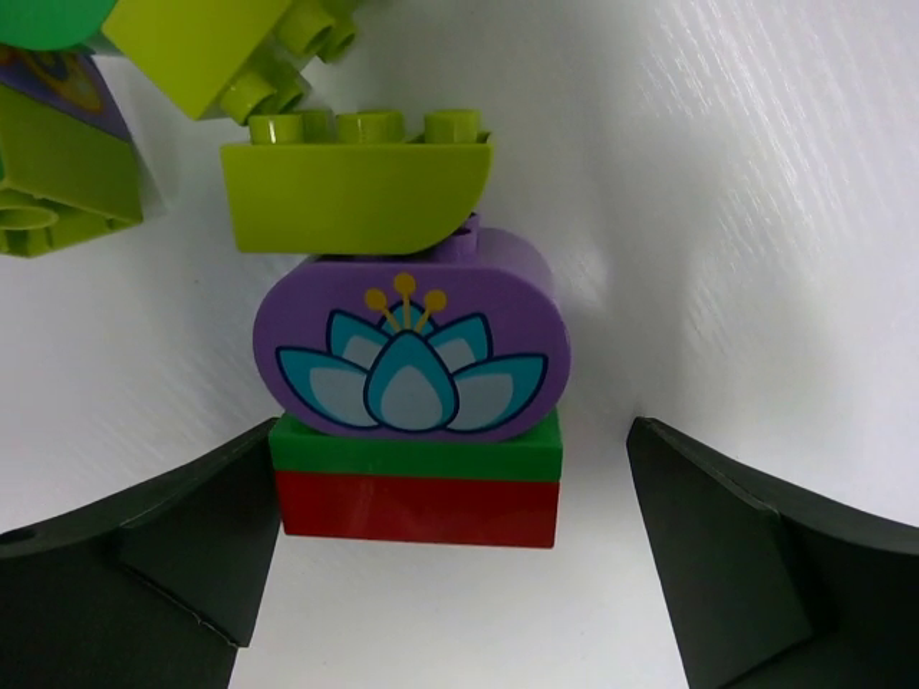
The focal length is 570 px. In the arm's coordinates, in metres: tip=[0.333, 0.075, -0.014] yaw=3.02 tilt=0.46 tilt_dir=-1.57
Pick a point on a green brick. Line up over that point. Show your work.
Green brick: pixel (527, 458)
Where the gripper would land: (459, 433)
Offset right in the picture: about 0.017 m
Offset up in the picture: about 0.010 m (measured in the arm's xy plane; from this camera angle, the point appears below the landing spot)
Picture right, in the arm's axes = (cos(yaw), sin(yaw)) = (cos(3.02), sin(3.02)) = (-0.993, 0.121)
Picture up, in the arm's axes = (-sin(yaw), cos(yaw)) = (-0.121, -0.993)
Move = offset right * picture right + offset up * picture up = 0.017 * (-0.993, 0.121) + 0.010 * (-0.121, -0.993) = (-0.018, -0.008) m
Target = tip + move = (0.333, 0.075) + (-0.018, -0.008) = (0.315, 0.067) m
Length of the move = sqrt((-0.018)^2 + (-0.008)^2) = 0.01970 m
Lined up to begin with (within 0.02 m)? 0.01970 < 0.02, so yes
